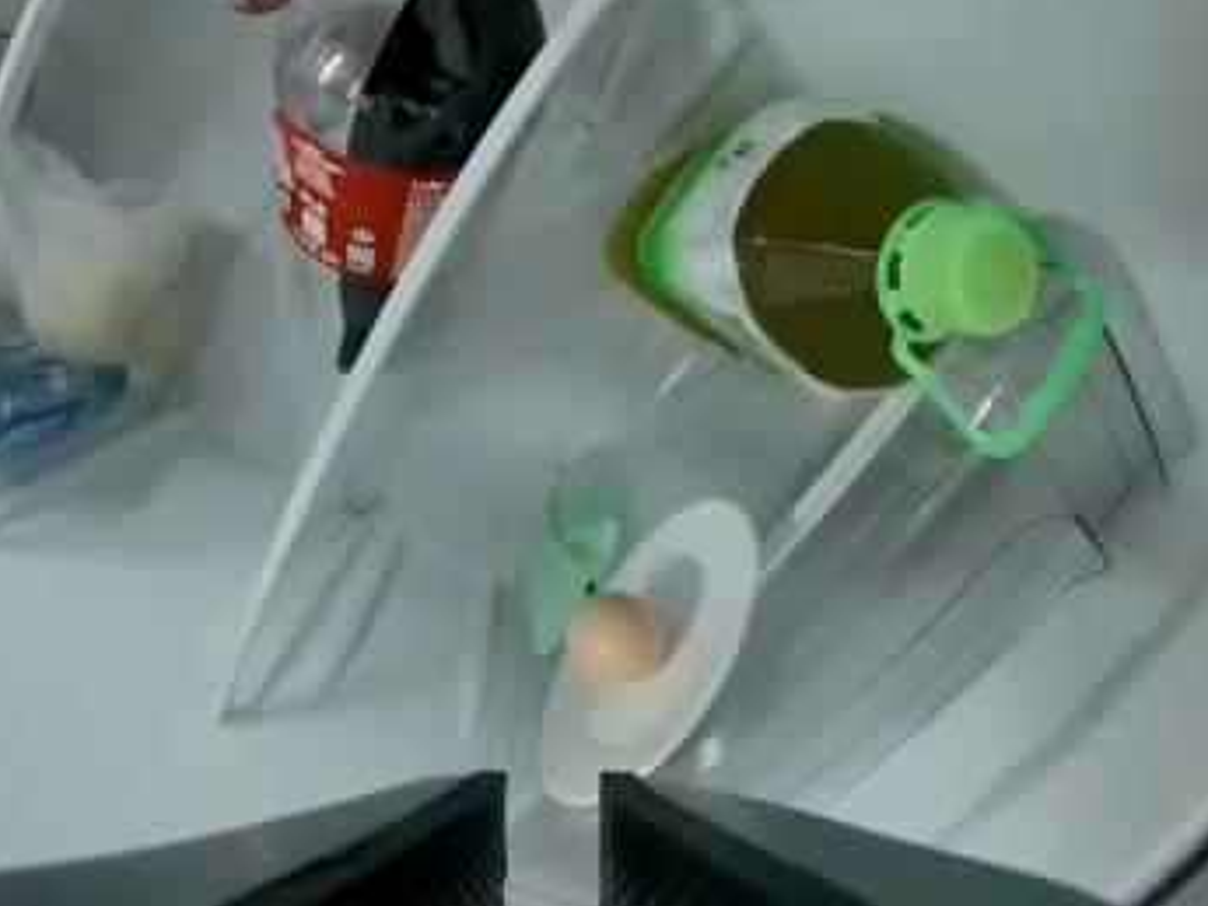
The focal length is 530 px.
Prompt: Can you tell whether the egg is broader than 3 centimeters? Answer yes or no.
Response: Yes

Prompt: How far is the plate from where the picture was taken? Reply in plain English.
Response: Estimated at 22.0 centimeters.

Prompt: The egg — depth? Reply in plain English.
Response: Roughly 21.5 centimeters.

